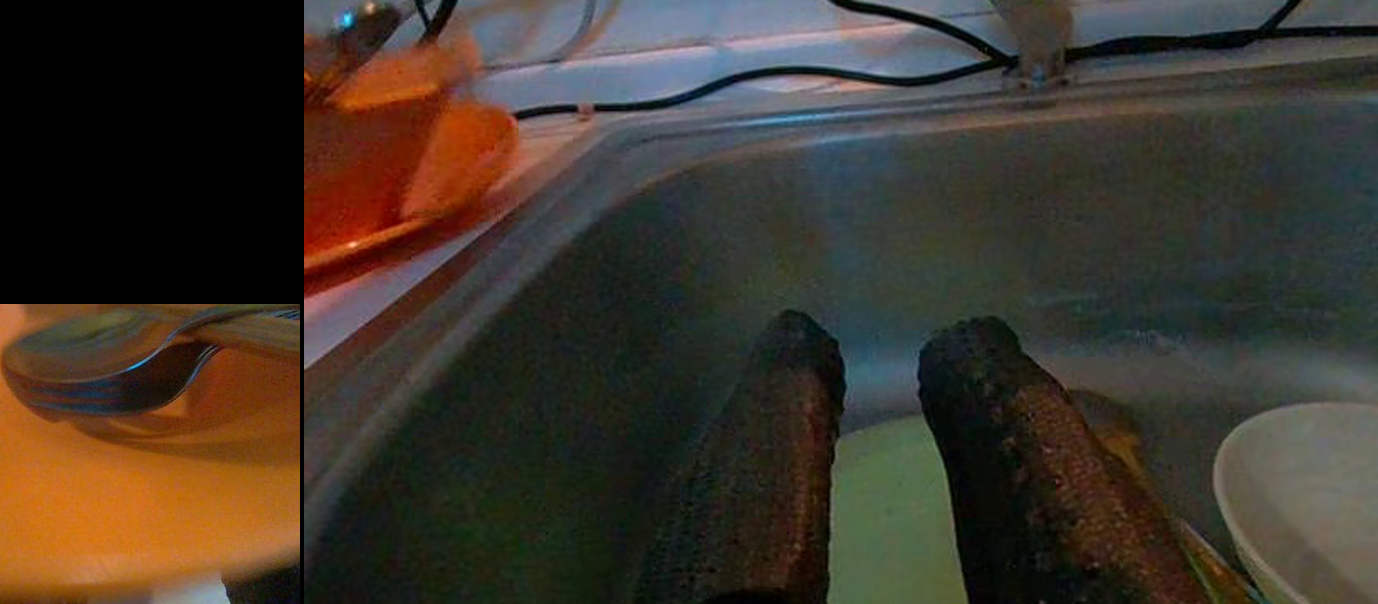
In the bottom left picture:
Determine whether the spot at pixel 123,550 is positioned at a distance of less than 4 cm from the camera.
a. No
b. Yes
a

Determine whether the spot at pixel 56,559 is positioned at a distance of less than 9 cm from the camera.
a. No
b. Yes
b

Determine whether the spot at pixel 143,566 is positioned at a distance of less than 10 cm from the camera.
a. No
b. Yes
b

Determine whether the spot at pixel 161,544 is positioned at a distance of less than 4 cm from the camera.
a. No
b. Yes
a

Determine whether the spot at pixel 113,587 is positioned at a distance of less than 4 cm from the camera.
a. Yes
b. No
b

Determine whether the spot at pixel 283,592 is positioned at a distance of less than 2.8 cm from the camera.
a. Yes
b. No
b

